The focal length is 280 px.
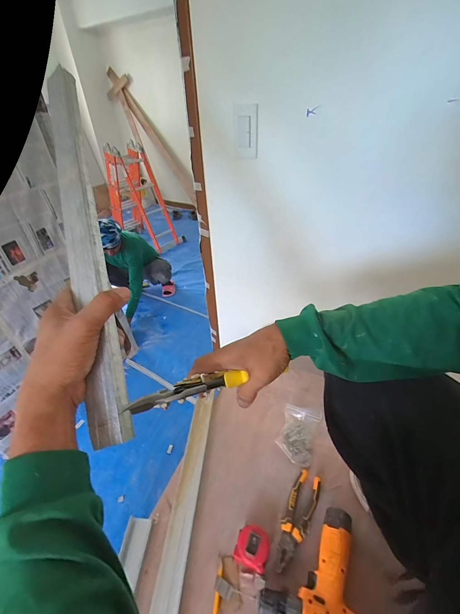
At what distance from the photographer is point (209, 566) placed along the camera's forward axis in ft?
1.76

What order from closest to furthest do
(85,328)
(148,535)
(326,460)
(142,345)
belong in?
(85,328)
(148,535)
(326,460)
(142,345)

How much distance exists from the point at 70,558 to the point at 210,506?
506 mm

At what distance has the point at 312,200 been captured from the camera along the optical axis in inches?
29.32

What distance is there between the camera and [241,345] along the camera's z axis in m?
0.39

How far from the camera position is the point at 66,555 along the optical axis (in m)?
0.20

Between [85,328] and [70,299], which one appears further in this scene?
[70,299]

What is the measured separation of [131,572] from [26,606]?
0.48 meters

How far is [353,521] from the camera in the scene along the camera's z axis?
0.57 m

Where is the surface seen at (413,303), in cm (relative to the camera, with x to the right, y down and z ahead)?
(23.4, -0.5, 35.4)

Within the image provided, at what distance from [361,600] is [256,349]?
0.52 m

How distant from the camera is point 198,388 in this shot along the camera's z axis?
33.3 centimetres

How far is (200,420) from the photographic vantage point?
746mm

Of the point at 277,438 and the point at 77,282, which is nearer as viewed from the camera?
the point at 77,282

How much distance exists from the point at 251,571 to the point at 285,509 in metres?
0.13

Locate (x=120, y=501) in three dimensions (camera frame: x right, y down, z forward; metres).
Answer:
(-0.483, 0.860, 1.224)

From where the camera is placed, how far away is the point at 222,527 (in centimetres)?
58.7

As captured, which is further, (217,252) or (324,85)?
(217,252)

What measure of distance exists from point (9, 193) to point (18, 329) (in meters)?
0.58

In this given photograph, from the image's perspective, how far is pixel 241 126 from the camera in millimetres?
725

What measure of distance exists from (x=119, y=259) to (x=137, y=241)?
0.680 ft

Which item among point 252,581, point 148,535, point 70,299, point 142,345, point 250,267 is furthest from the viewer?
point 142,345

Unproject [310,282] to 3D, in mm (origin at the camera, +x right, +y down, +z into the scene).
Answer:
(268, -80, 916)
